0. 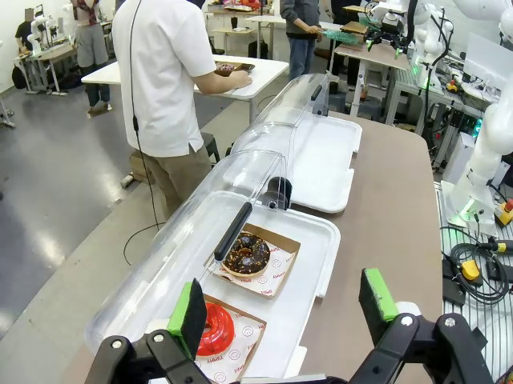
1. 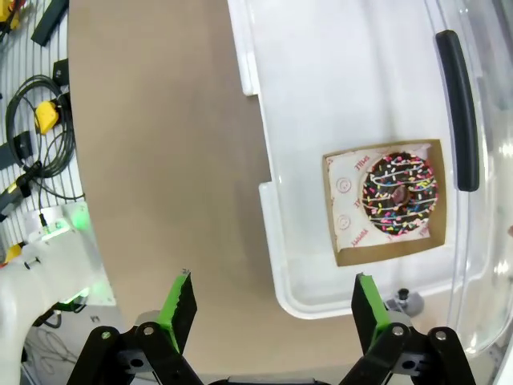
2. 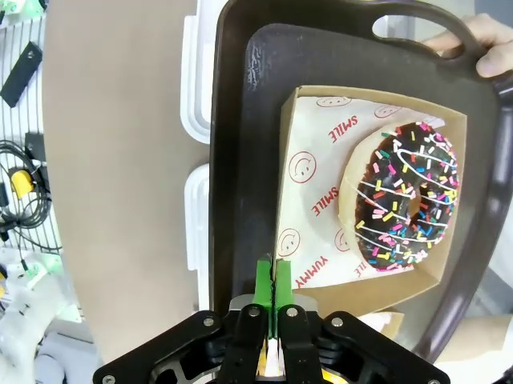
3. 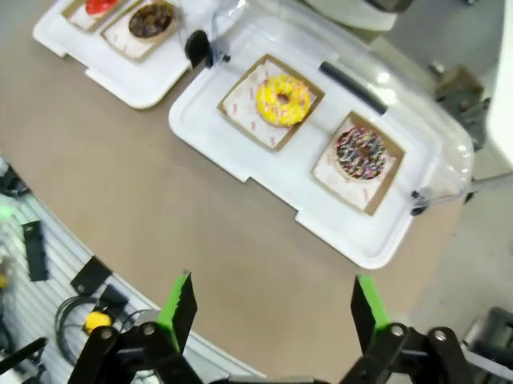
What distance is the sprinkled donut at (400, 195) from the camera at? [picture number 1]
0.30 m
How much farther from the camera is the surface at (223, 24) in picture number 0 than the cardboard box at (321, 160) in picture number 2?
3.30 m
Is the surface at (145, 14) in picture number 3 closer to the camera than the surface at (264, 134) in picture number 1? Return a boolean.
false
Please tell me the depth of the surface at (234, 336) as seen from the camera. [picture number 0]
0.42 m
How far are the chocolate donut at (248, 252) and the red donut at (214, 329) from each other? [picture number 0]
0.16 m
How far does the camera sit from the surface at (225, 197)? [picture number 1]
0.36 m
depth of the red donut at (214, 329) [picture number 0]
0.41 m
